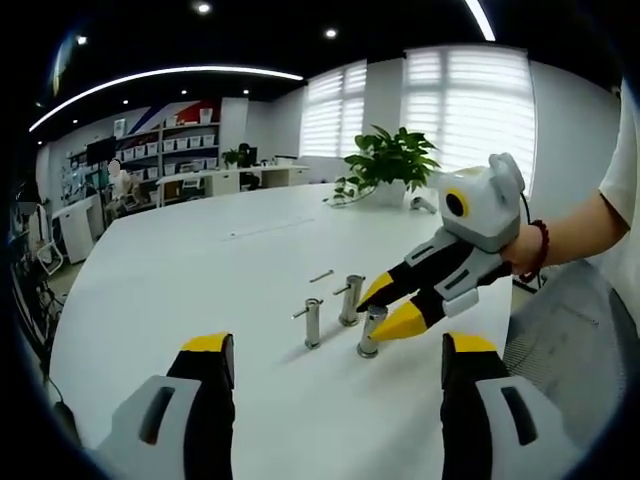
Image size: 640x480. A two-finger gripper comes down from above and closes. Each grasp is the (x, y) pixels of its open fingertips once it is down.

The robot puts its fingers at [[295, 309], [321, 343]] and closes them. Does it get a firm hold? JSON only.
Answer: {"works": true}

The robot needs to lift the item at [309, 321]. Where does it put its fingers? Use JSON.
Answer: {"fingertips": [[303, 306], [323, 343]]}

